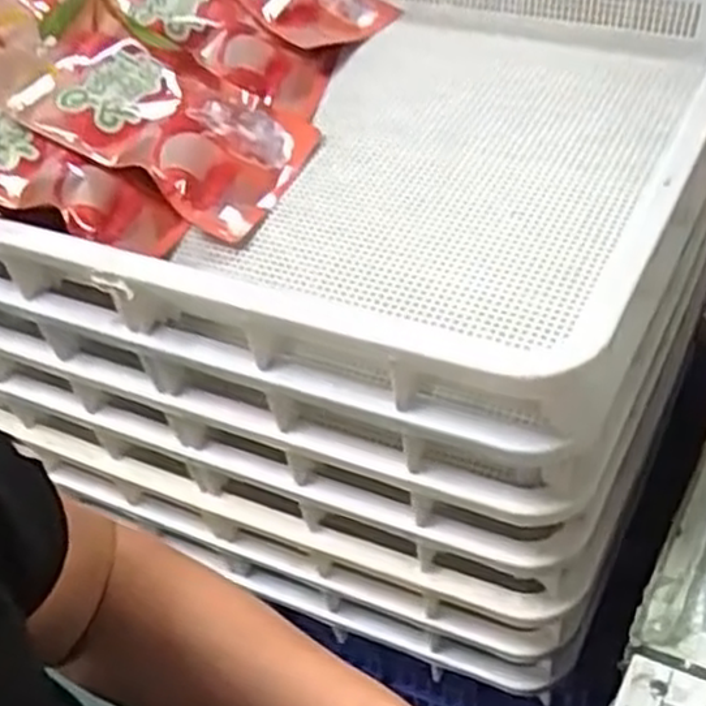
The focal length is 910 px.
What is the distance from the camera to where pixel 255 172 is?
2.353 ft

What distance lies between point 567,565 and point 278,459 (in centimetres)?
23.0

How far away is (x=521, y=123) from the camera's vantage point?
0.753 meters

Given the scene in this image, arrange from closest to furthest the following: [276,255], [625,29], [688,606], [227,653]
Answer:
[227,653], [688,606], [276,255], [625,29]

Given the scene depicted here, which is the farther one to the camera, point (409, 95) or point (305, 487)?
point (409, 95)

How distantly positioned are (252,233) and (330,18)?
27.6 cm

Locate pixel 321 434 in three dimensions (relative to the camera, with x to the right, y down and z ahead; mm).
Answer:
(-22, 57, 635)

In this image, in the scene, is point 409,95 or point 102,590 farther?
point 409,95

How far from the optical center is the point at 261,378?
1.973 feet

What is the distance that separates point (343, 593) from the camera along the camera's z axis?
2.525 ft

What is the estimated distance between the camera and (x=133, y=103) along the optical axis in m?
0.690

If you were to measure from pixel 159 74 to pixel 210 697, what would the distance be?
48.2 cm

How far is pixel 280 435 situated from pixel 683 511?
294 mm

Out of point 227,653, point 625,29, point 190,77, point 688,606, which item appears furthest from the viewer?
point 625,29

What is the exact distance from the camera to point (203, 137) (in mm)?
699

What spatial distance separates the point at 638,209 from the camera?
0.609 metres

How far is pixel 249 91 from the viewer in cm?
76.0

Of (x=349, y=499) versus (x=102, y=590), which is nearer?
(x=102, y=590)

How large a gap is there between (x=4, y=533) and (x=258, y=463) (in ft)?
1.301

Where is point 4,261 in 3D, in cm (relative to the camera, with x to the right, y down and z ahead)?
(-24.7, -6.4, 66.9)

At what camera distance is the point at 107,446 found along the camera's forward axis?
2.616 feet

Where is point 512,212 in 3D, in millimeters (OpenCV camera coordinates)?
(117, -101, 677)

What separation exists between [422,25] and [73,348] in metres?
0.432
